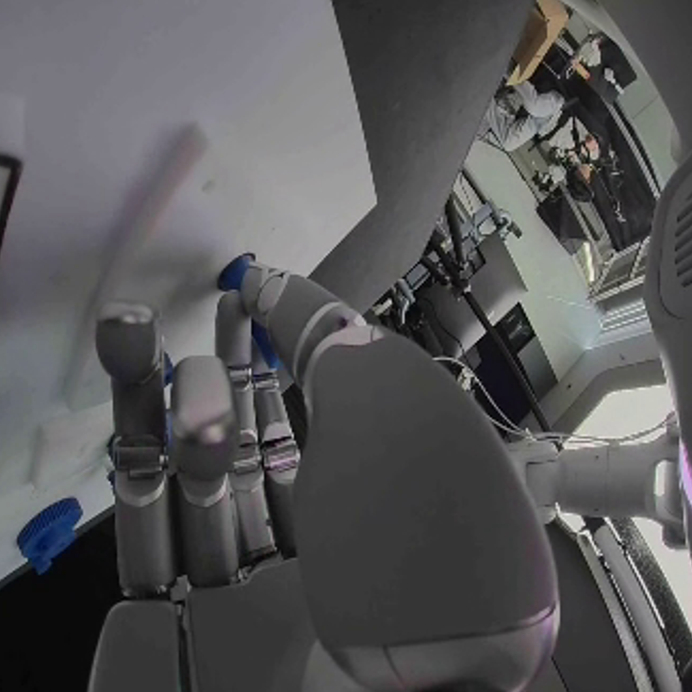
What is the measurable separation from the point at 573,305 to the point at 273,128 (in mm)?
3673

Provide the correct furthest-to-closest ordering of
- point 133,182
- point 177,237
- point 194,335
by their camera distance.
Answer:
point 194,335 → point 177,237 → point 133,182

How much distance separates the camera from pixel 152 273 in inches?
3.46

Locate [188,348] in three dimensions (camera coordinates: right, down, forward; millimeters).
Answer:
(-90, -1, 149)

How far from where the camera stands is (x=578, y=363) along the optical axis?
2.742m

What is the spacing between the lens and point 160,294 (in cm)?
9.9

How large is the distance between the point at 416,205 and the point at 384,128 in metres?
0.187

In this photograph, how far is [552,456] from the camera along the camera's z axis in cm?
38.3

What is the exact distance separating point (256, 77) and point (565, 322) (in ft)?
11.948

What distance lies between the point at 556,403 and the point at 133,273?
3457mm

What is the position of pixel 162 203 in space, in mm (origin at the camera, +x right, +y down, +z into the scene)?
(-55, -37, 74)

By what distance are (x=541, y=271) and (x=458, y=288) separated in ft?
8.749

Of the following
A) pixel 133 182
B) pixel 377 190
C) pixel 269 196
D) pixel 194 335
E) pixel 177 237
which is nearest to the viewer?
pixel 133 182

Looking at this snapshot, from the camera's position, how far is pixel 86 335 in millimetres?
77

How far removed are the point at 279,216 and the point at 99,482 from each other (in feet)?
0.746

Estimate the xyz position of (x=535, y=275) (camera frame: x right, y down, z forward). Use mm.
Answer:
(2056, -655, 2736)

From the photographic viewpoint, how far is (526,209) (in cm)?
264.1

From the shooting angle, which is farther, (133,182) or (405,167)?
(405,167)

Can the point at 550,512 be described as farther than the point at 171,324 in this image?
Yes

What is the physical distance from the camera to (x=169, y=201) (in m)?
0.075

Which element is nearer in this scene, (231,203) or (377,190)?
(231,203)

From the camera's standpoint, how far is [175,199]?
77mm

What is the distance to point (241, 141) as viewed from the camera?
0.084m
